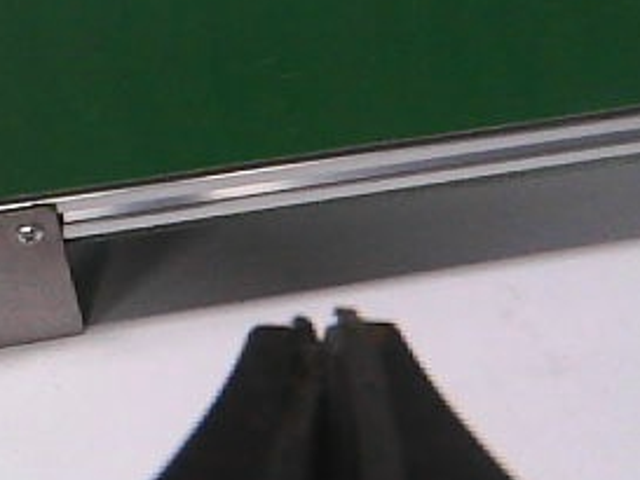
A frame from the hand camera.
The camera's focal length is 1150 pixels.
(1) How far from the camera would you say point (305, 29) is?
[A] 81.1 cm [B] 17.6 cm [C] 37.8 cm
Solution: C
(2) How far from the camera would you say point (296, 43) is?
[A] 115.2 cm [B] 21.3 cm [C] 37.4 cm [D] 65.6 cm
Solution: C
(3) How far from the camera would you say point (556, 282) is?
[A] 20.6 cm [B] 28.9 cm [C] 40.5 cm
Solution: C
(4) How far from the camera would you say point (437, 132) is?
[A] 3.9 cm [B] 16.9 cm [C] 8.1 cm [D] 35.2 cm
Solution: D
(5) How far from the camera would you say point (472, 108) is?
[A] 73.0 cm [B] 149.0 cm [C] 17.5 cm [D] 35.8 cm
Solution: D
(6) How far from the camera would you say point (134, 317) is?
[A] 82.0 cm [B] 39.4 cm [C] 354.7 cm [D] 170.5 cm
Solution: B
